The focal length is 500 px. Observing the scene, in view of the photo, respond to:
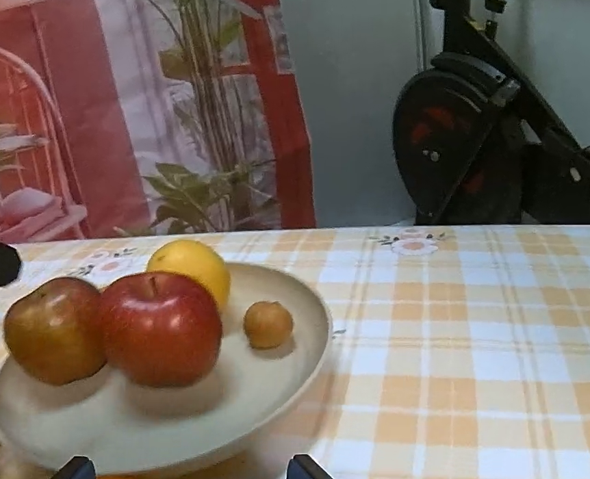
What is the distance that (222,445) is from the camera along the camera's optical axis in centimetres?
19.1

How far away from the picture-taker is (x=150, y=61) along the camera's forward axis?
0.83 m

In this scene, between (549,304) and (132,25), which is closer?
(549,304)

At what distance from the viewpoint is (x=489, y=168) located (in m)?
1.22

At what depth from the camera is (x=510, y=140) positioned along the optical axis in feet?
3.73

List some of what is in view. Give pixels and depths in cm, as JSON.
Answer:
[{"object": "small brownish-orange fruit", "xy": [267, 324], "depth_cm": 28.2}, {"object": "duller red-green apple", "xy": [54, 330], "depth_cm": 25.4}, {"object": "red apple", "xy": [160, 330], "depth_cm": 23.7}]

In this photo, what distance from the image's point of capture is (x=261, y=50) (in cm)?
97.6

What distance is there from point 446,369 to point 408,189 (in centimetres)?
130.2

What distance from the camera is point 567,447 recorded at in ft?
0.65

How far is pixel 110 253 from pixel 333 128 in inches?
43.87

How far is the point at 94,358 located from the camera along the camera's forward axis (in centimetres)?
27.1

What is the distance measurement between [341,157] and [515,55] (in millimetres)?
633

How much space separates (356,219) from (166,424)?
4.658 ft

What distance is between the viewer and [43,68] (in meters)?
0.71

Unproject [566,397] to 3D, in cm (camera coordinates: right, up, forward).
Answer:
(14.4, -7.1, 22.8)

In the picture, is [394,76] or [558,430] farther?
[394,76]

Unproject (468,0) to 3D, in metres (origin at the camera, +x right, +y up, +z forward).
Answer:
(0.446, 0.600, 1.116)

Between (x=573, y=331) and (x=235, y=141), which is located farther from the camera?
(x=235, y=141)
